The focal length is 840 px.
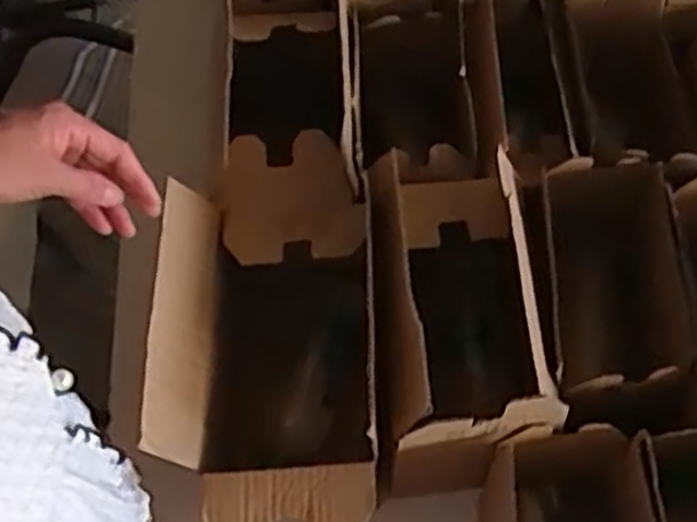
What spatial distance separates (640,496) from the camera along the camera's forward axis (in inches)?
23.20

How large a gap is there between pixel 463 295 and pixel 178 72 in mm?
822

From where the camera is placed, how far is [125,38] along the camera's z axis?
5.241 ft

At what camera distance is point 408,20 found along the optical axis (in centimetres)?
84.4

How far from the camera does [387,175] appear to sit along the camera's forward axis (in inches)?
26.93

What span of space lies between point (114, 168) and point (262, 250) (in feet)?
0.486

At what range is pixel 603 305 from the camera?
2.583ft

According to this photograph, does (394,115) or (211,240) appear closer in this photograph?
(211,240)

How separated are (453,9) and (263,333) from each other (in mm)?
367

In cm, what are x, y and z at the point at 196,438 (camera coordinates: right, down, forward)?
(-11.0, 12.9, 62.0)

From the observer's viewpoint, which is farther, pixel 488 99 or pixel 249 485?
pixel 488 99

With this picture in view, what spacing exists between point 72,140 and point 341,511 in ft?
1.038

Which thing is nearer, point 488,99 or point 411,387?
point 411,387

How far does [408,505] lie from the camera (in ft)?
2.469

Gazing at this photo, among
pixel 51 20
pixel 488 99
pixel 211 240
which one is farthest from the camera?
pixel 51 20

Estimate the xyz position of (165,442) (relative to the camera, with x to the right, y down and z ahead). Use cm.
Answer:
(-12.8, 12.8, 60.2)

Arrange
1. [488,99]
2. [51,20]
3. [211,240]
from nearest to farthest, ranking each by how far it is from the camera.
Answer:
[211,240] < [488,99] < [51,20]

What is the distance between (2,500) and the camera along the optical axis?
1.102 ft

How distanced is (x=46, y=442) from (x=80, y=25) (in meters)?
1.367

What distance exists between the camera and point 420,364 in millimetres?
620

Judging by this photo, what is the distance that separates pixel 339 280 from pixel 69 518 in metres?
0.403

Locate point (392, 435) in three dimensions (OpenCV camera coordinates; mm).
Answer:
(32, 127, 615)

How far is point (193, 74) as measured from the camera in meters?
1.452
